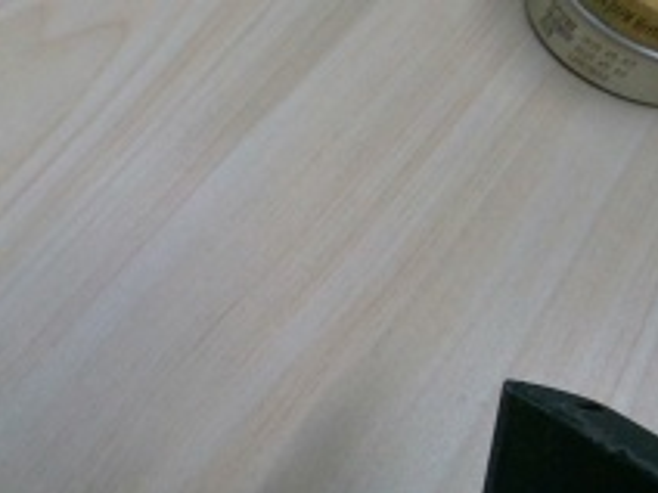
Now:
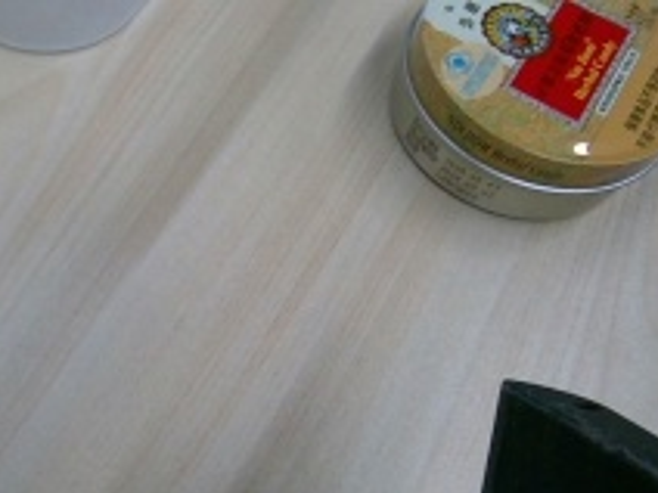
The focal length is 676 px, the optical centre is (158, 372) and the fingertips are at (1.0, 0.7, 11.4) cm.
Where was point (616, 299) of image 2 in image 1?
out of view
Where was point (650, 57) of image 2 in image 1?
out of view
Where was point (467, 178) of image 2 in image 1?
[601, 55]
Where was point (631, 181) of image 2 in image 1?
out of view
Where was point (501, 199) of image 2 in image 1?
[634, 79]
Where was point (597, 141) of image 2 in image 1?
out of view
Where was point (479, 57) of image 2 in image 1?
out of view
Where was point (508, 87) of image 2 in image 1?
out of view
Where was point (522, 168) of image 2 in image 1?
out of view
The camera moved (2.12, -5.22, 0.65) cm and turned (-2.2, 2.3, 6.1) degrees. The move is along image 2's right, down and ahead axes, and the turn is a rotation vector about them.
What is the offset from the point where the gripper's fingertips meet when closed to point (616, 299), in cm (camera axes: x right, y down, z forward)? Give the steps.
In image 1: out of view, so can't triangulate
Depth by eye ≈ 17.0 cm
Right of the camera = (x − centre x) × depth / focal length = (616 − 158) × 17.0 / 676 = 11.5 cm
Down from the camera = (y − centre y) × depth / focal length = (299 − 372) × 17.0 / 676 = -1.8 cm
From the fingertips = (right, down, depth) − fingertips = (11.5, -1.8, 17.0) − (1.0, 0.7, 11.4) = (10.5, -2.5, 5.6) cm
Between the fingers? no
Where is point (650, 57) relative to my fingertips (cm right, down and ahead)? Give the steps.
In image 1: out of view, so can't triangulate
Depth by eye ≈ 16.7 cm
Right of the camera ≈ 12.3 cm
Down from the camera ≈ -7.9 cm
From the fingertips = (right, down, depth) − fingertips = (12.3, -7.9, 16.7) − (1.0, 0.7, 11.4) = (11.3, -8.6, 5.3) cm
Between the fingers? no
